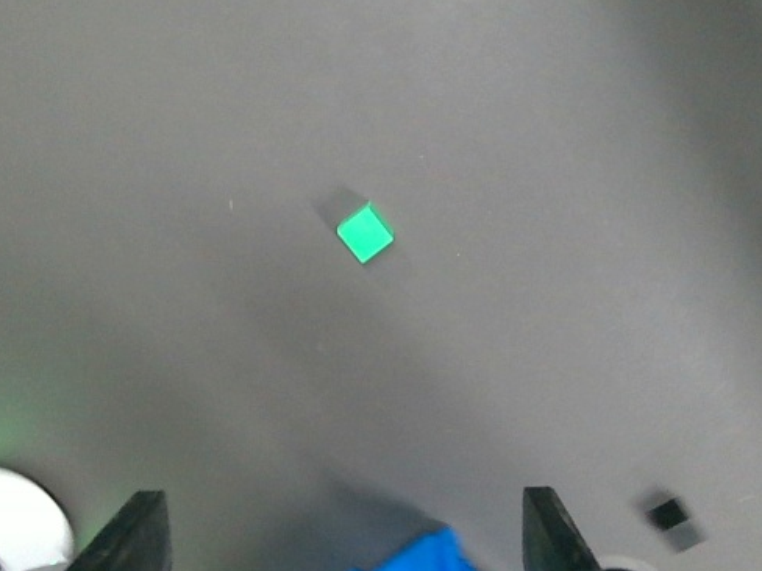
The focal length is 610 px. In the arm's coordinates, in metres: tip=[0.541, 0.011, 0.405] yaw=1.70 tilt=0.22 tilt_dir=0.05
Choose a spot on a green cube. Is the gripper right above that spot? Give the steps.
Green cube: pixel (366, 231)
Going straight down, the gripper lands at: (380, 240)
Offset right in the picture ≈ -0.012 m
Offset up in the picture ≈ 0.009 m
Picture right, in the arm's axes = (cos(yaw), sin(yaw)) = (cos(1.70), sin(1.70)) = (-0.129, 0.992)
Picture up, in the arm's axes = (-sin(yaw), cos(yaw)) = (-0.992, -0.129)
Move = offset right × picture right + offset up × picture up = -0.012 × (-0.129, 0.992) + 0.009 × (-0.992, -0.129) = (-0.007, -0.013) m
Goal = tip + move = (0.541, 0.011) + (-0.007, -0.013) = (0.534, -0.002) m
Distance to move = √((-0.007)² + (-0.013)²) = 0.015 m
Lined up (within 0.02 m)? 0.015 < 0.02, so yes
